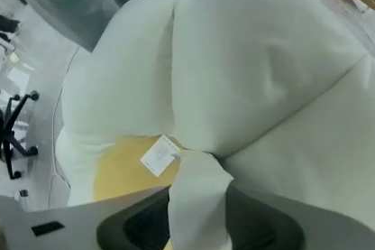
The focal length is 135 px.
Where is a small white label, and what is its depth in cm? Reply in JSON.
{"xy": [157, 157], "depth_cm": 33.4}
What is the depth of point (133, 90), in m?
0.240
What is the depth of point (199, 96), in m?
0.202
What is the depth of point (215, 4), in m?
0.130
